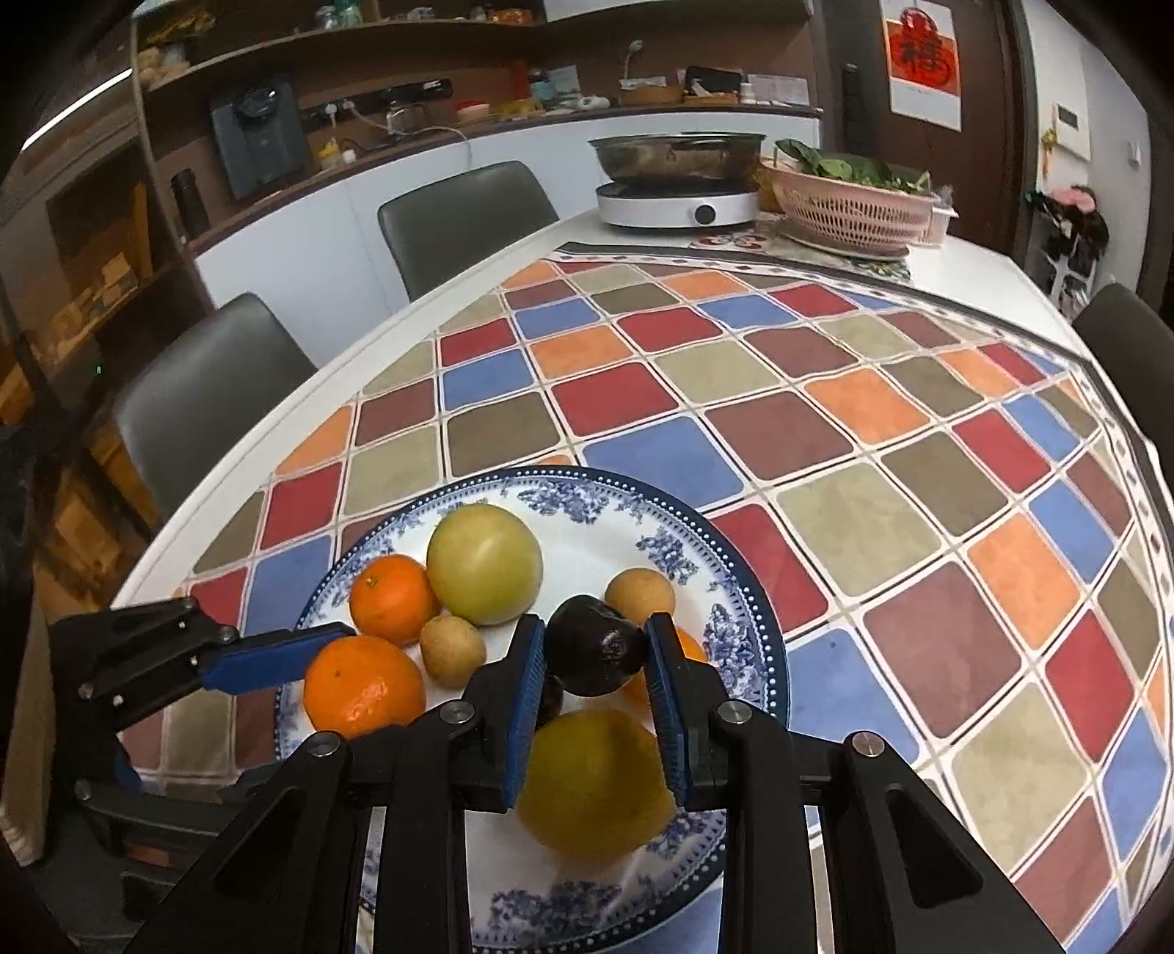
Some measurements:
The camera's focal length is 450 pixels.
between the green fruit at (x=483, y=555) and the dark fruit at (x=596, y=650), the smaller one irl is the dark fruit.
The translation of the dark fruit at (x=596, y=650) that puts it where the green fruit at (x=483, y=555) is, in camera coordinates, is 42 millimeters to the left, 18 millimeters up and 56 millimeters forward.
